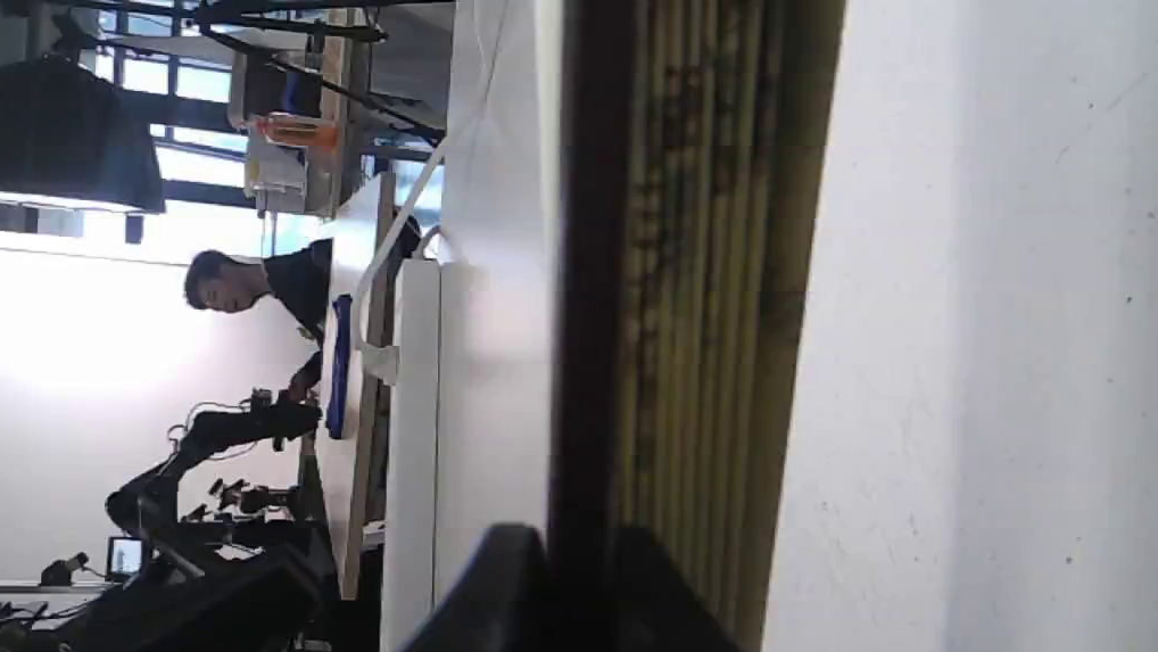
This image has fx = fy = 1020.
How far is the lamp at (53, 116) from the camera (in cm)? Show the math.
True size ~ 57.3 cm
Edge pixels: (48, 206), (58, 57)
Size in the image = sqrt((58 - 48)**2 + (206 - 57)**2) = 149 px
Depth = focal length * true size / size in the image = 1020 * 57.3 / 149 = 392.3 cm
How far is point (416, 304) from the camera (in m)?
0.88
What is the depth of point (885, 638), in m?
0.23
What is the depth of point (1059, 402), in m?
0.19
